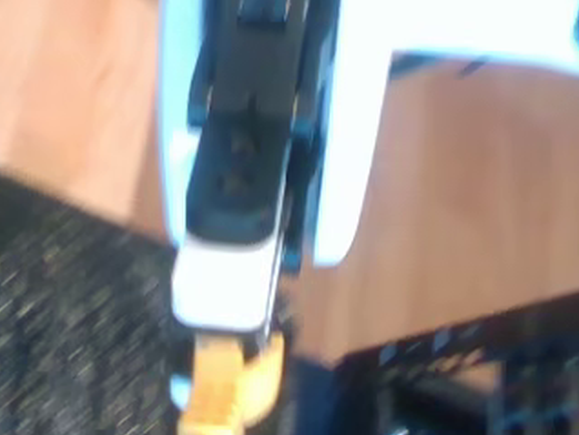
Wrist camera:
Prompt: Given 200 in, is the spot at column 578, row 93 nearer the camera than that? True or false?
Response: True

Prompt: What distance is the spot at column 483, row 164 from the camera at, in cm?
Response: Approx. 211.2 cm

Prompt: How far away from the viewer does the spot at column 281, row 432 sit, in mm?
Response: Approx. 619 mm

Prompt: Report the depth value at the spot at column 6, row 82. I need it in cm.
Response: Approx. 73.2 cm

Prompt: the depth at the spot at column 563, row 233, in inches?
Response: Approx. 88.4 in

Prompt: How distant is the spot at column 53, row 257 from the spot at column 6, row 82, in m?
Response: Approx. 0.240 m

